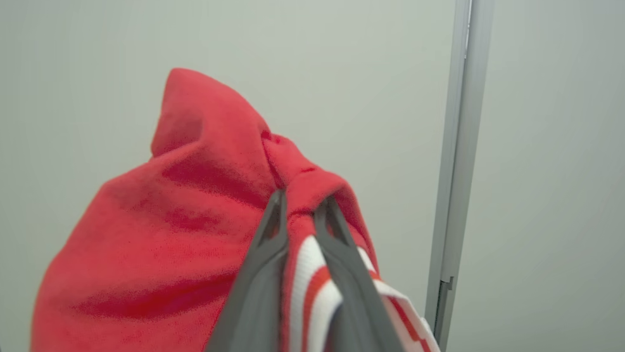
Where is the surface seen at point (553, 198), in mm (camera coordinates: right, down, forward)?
(520, 48, 662)

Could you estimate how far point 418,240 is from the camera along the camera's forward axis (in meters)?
0.667

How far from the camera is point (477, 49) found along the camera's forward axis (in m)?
0.587

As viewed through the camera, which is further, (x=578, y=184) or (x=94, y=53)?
(x=578, y=184)

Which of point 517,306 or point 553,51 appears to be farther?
point 517,306

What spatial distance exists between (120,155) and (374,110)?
1.616 ft

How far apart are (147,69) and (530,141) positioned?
759mm

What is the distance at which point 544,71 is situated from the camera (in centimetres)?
60.2

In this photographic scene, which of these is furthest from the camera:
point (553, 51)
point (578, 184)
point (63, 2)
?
point (578, 184)

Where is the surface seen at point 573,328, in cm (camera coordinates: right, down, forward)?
(64.6, 37.8, 74.1)

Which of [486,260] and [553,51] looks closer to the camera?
[553,51]

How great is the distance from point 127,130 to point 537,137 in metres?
0.810

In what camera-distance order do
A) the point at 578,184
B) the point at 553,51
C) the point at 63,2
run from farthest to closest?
the point at 578,184
the point at 553,51
the point at 63,2

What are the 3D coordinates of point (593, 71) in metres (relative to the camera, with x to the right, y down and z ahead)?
(0.564, -0.209, 0.607)

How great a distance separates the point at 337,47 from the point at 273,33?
11.9 cm

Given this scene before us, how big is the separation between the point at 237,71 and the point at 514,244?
0.688 m

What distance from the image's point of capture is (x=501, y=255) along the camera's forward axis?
685 millimetres

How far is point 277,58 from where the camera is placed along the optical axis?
568 mm

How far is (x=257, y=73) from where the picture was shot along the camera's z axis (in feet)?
1.874

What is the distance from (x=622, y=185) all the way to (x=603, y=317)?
342 mm

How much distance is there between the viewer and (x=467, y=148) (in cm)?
62.9

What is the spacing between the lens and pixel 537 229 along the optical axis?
2.218 feet

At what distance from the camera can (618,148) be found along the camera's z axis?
64.5 cm
